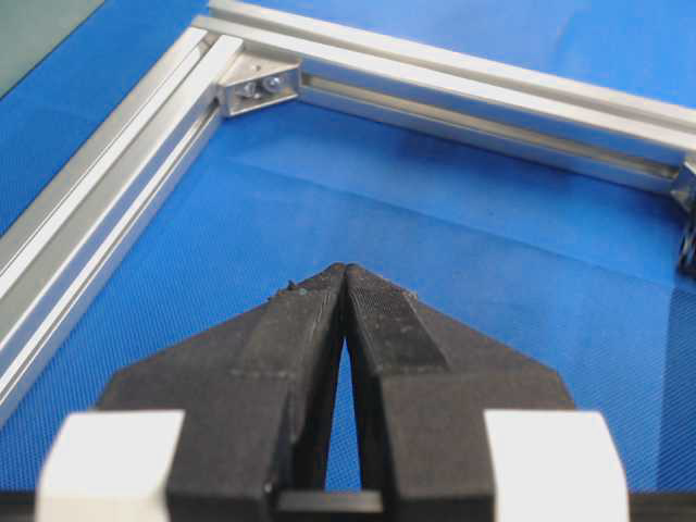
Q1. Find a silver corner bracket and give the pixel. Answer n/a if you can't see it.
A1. [259, 85]

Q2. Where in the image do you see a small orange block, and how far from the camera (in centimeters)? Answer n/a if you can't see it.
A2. n/a

